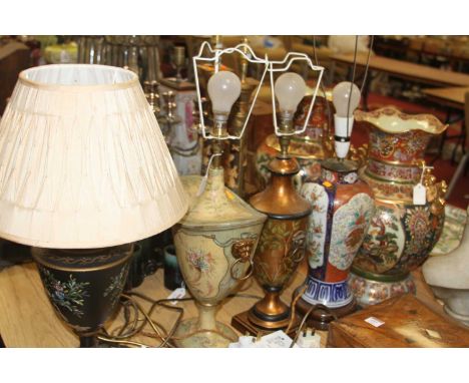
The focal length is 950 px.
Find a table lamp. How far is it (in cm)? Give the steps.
Pixel: (280, 210)
Edge pixels: (268, 330), (296, 53)
Size in pixels = √((296 − 268)² + (330 − 53)²) = 278 px
Actual size ≈ 56.0 cm
Distance from the camera = focal length × actual size / size in pixels = 950 × 56.0 / 278 = 191.4 cm
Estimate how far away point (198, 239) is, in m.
1.813
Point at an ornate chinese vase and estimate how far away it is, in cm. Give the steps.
Pixel: (396, 204)
Edge pixels: (388, 298), (406, 115)
Size in pixels = √((406 − 388)² + (298 − 115)²) = 184 px
Actual size ≈ 39.0 cm
Distance from the camera = focal length × actual size / size in pixels = 950 × 39.0 / 184 = 201.4 cm
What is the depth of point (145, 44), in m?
2.624
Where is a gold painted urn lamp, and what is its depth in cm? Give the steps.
Pixel: (215, 232)
Edge pixels: (207, 346), (227, 71)
Size in pixels = √((227 − 207)² + (346 − 71)²) = 276 px
Actual size ≈ 53.6 cm
Distance from the camera = focal length × actual size / size in pixels = 950 × 53.6 / 276 = 184.5 cm
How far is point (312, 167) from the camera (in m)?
2.183
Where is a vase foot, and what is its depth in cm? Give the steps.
Pixel: (379, 289)
Edge pixels: (352, 290), (415, 287)
Size in pixels = √((415 − 352)² + (290 − 287)²) = 63 px
Actual size ≈ 13.9 cm
Distance from the camera = focal length × actual size / size in pixels = 950 × 13.9 / 63 = 209.6 cm
